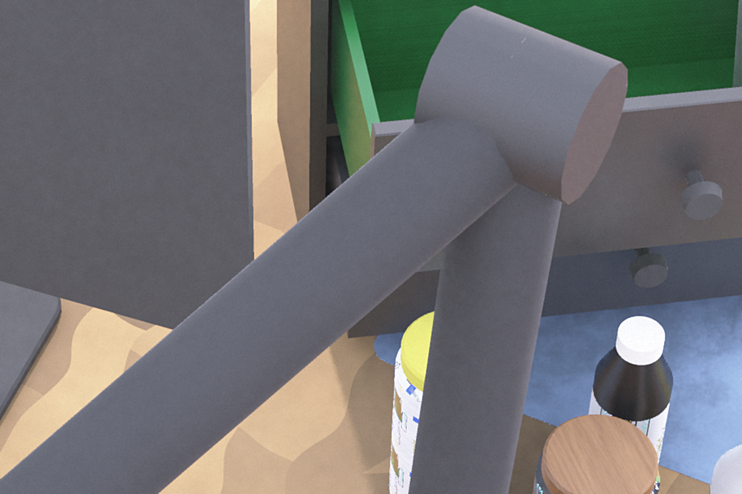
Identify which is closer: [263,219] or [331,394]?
[331,394]

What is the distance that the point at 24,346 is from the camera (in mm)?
1666

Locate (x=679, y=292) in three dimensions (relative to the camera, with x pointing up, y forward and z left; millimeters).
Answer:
(-33, 1698, -223)

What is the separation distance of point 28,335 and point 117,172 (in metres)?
0.258

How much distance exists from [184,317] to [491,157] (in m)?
0.521

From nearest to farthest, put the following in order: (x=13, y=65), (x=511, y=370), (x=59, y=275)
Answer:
1. (x=511, y=370)
2. (x=13, y=65)
3. (x=59, y=275)

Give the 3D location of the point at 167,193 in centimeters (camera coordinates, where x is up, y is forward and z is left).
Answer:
(3.3, 145.4, 12.6)

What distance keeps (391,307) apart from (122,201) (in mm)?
259

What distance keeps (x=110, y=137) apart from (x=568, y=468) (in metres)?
0.354

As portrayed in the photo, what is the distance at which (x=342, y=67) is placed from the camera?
1.563 m

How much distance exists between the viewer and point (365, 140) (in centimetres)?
148.7

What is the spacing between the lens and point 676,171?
149.5cm

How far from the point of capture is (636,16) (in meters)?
1.624

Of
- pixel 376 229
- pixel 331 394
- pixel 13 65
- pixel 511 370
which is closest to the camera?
pixel 376 229

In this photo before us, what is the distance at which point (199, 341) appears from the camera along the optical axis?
1.060 metres

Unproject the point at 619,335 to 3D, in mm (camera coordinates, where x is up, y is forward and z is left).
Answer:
(-57, 1510, -160)

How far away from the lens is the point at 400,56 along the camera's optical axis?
1.615 metres

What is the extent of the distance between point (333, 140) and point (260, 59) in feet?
0.819

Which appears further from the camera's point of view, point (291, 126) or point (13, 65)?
point (291, 126)

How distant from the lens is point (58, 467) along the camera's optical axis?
1.061 meters

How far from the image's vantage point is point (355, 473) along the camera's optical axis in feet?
5.280

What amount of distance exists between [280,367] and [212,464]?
0.560 metres
